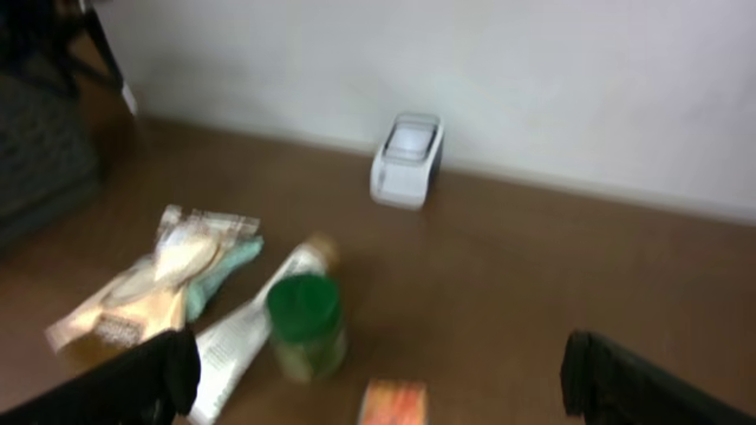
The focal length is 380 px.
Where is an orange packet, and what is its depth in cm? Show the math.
Location: (395, 403)
Endpoints: (363, 402), (425, 402)
Span in the image = 425 - 363 = 62 px
Real span ~ 5.2 cm
Distance = focal length * real span / span in the image = 380 * 5.2 / 62 = 31.9 cm
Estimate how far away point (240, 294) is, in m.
0.459
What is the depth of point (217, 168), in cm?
72.0
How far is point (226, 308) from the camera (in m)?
0.441
